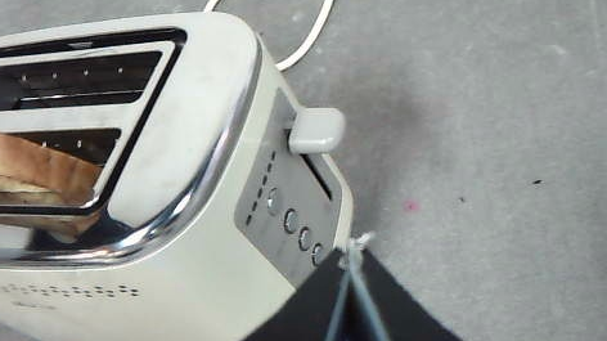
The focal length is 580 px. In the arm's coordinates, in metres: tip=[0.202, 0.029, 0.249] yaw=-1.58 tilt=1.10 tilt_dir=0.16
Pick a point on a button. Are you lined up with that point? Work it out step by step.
Button: pixel (318, 130)
Where the gripper would land if it went straight down: below the image
Gap right in the image ≈ -0.055 m
Gap up in the image ≈ 0.139 m
Image right, in the arm's axes = (cos(yaw), sin(yaw)) = (cos(-1.58), sin(-1.58)) = (-0.009, -1.000)
Image up, in the arm's axes = (-sin(yaw), cos(yaw)) = (1.000, -0.009)
Move = gap right × image right + gap up × image up = -0.055 × (-0.009, -1.000) + 0.139 × (1.000, -0.009) = (0.139, 0.054) m
Target = tip + move = (0.202, 0.029) + (0.139, 0.054) = (0.341, 0.083) m
Length of the move = √(0.139² + 0.054²) = 0.149 m
Lined up (within 0.02 m)? 0.149 ≥ 0.02, so no
